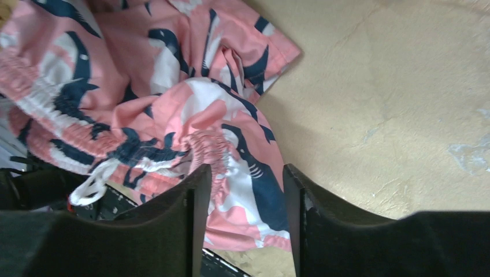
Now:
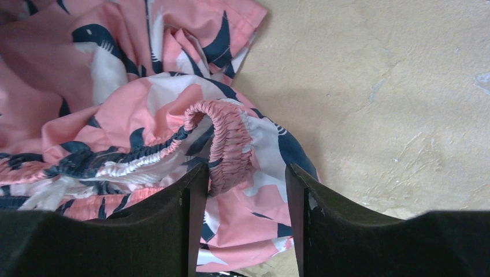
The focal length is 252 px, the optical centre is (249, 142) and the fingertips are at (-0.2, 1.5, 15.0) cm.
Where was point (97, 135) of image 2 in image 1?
[148, 124]
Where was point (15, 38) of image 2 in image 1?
[109, 25]
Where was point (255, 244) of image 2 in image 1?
[239, 236]
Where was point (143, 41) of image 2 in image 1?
[199, 50]
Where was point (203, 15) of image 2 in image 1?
[250, 44]
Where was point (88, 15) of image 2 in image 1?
[165, 21]
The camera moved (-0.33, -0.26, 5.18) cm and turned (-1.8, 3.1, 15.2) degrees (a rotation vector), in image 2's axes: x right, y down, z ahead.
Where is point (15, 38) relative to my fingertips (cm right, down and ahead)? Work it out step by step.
In image 1: (109, 25)
Lens distortion: small
Corrected for the turn = (109, 25) rotated by (1.8, -3.1, -15.2) degrees = (60, 56)
Shift in x = 60 - 15 = 45 px
Pixels from centre = 60 - 249 = -189 px
Depth = (focal length × move right - pixels from centre × move ahead) / shift = (252 × (-0.33) - (-189) × 5.18) / 45 = (-83.16 - (-979.02)) / 45 = 895.86 / 45 = 19.9 cm
Right of the camera ≈ -18.8 cm
Down from the camera ≈ -8.3 cm
Offset = (right, down, depth) - fingertips = (-18.8, -8.3, 19.9) - (-0.2, 1.5, 15.0) = (-18.6, -9.8, 4.9) cm
Would the fingertips close on that exact spot? no
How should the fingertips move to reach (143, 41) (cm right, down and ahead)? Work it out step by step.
In image 1: (199, 50)
Lens distortion: small
Corrected for the turn = (199, 50) rotated by (1.8, -3.1, -15.2) degrees = (160, 58)
Shift in x = 160 - 143 = 17 px
Pixels from centre = 160 - 249 = -89 px
Depth = (focal length × move right - pixels from centre × move ahead) / shift = (252 × (-0.33) - (-89) × 5.18) / 17 = (-83.16 - (-461.02)) / 17 = 377.86 / 17 = 22.2 cm
Right of the camera ≈ -9.5 cm
Down from the camera ≈ -9.0 cm
Offset = (right, down, depth) - fingertips = (-9.5, -9.0, 22.2) - (-0.2, 1.5, 15.0) = (-9.3, -10.5, 7.2) cm
Would the fingertips close on that exact spot? no
